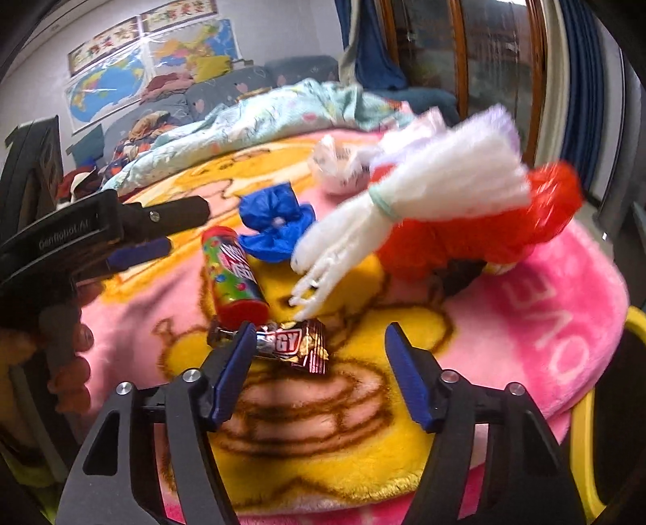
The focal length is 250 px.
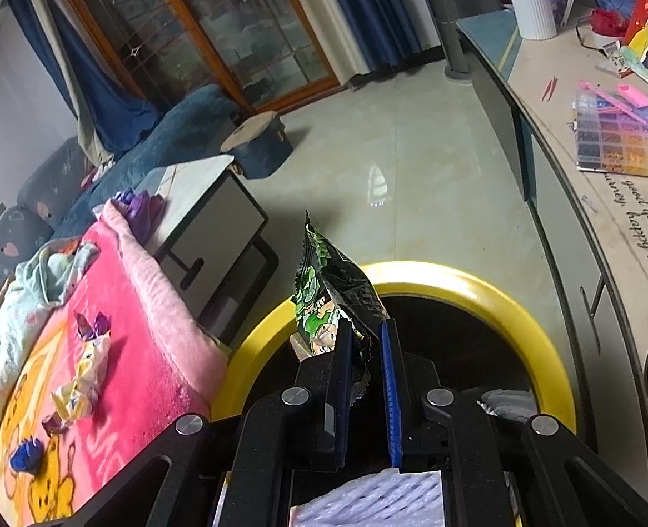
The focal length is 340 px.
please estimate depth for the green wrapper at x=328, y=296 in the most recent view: approx. 13 cm
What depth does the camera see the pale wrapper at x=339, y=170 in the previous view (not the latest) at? approx. 21 cm
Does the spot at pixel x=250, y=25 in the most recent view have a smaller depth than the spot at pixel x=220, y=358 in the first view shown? no
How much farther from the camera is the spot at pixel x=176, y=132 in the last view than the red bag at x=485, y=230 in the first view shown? 165 cm
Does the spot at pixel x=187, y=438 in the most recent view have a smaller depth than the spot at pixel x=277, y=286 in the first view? yes
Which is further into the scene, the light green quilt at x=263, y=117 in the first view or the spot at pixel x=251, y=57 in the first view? the spot at pixel x=251, y=57 in the first view
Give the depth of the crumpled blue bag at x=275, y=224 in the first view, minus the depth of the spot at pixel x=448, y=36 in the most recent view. -111 cm
